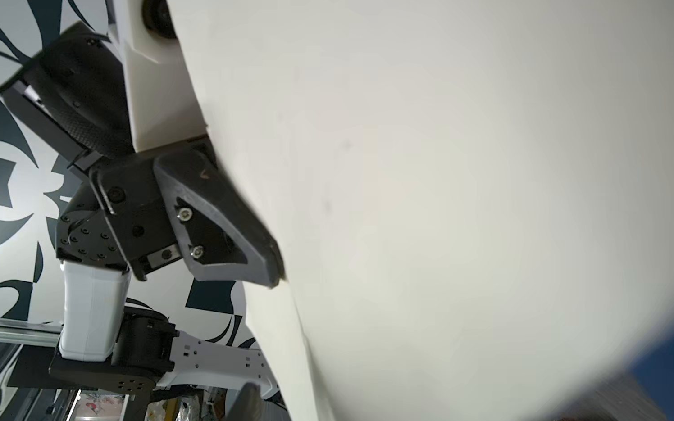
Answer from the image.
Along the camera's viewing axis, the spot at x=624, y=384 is 28.1 cm out.
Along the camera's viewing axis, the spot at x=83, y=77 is 16.8 cm out.
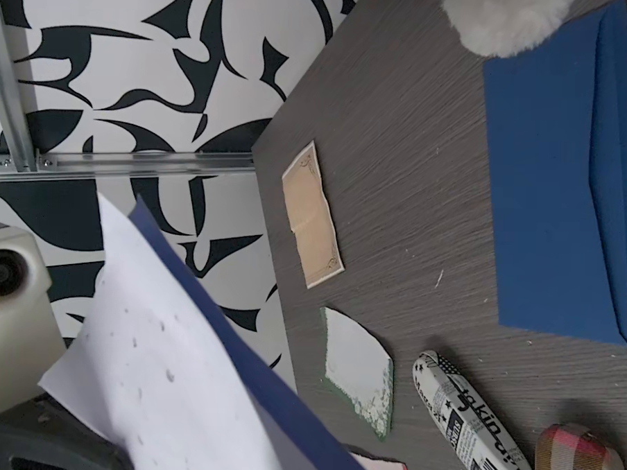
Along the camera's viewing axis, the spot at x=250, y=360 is 12.4 cm out.
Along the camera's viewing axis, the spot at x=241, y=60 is 68.5 cm out.
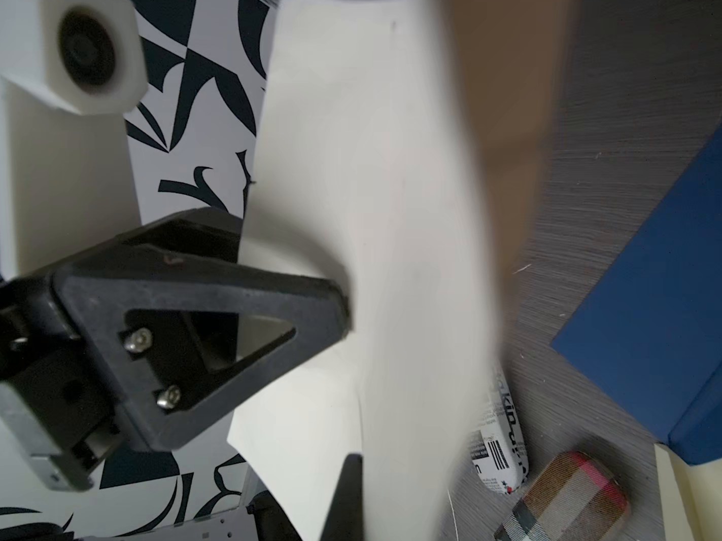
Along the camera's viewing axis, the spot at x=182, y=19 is 57.0 cm out.
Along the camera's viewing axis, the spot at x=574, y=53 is 35.8 cm out.
